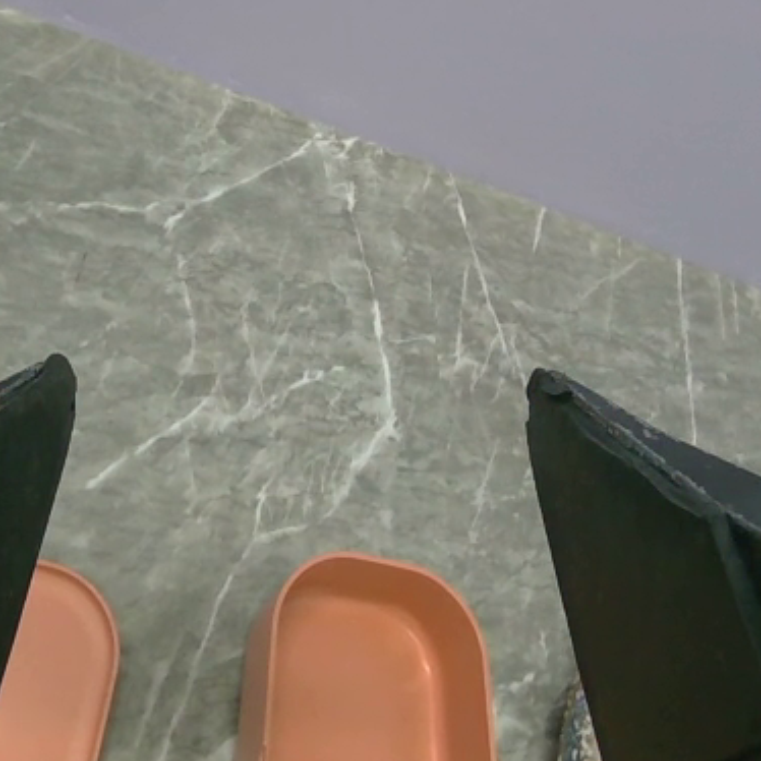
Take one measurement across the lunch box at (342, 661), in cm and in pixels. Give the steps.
Actual span ≈ 10.9 cm
Opposite edges: (245, 661), (487, 661)
Apparent span = 487 − 245 = 242 px
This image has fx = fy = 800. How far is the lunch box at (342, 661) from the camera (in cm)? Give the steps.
Depth = focal length × actual span ÷ apparent span = 800 × 10.9 ÷ 242 = 36.0 cm
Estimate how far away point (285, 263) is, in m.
0.513
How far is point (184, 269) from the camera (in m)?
0.474
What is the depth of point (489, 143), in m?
0.642
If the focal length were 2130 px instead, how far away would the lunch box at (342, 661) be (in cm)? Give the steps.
Depth = focal length × actual span ÷ apparent span = 2130 × 10.9 ÷ 242 = 95.9 cm
